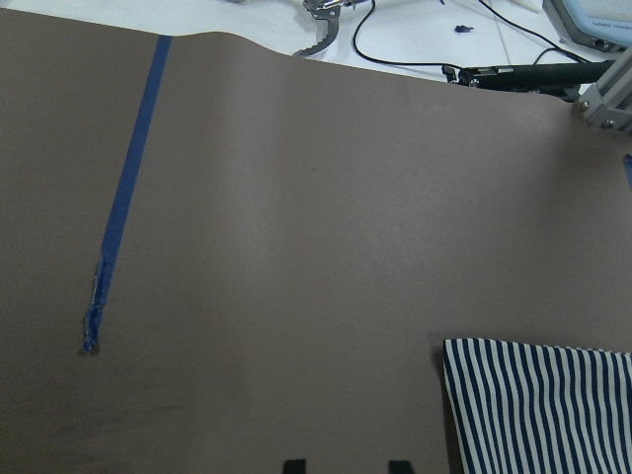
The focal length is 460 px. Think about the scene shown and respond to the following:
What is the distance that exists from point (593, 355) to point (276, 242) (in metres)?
0.22

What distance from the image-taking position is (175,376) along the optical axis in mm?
242

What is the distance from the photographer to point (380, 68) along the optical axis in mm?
564

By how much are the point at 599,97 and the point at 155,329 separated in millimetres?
399

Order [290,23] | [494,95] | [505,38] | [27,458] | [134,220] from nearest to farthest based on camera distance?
[27,458]
[134,220]
[494,95]
[290,23]
[505,38]

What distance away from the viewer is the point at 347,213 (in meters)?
0.32

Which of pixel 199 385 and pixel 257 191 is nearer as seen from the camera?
pixel 199 385

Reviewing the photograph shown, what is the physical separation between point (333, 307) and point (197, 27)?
0.41m

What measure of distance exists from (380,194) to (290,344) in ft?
0.43

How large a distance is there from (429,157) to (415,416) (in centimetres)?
19.5

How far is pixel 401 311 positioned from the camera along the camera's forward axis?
0.29 metres

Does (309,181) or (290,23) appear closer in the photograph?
(309,181)

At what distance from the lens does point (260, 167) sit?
0.32 meters

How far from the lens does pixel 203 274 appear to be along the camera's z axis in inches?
10.76

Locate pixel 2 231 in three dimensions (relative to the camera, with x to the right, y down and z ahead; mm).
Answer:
(-180, -5, 262)

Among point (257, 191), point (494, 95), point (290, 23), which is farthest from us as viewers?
point (290, 23)

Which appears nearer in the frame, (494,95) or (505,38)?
(494,95)

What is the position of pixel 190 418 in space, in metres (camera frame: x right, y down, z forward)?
(-0.064, 0.091, 0.233)

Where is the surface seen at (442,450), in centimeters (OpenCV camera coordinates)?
(6.9, 11.5, 25.1)

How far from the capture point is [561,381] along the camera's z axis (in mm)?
282

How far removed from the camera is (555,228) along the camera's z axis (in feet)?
1.14

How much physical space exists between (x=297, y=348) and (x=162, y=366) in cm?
7.4

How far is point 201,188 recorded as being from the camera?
303 mm
